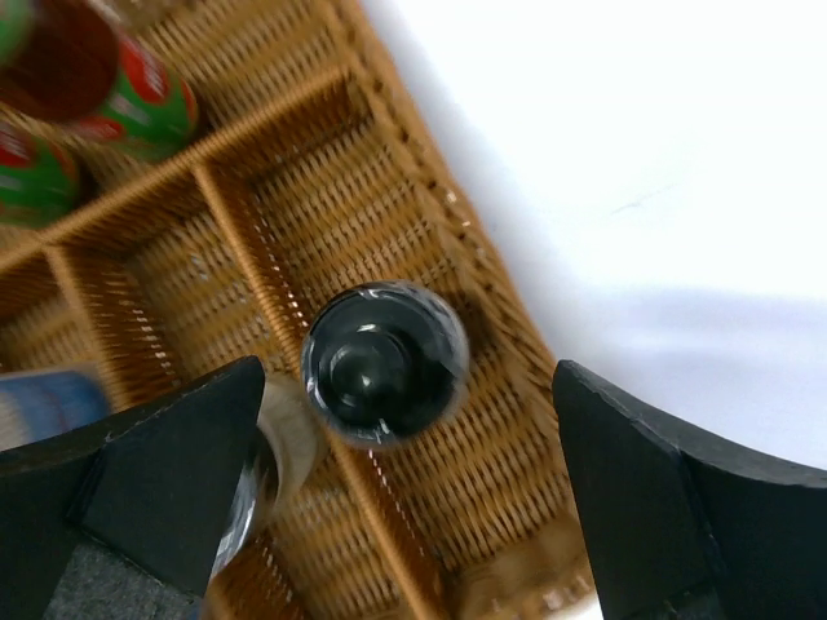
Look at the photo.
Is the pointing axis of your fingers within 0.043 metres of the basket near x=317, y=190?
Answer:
nope
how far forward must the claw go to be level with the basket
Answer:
0.154 metres forward.
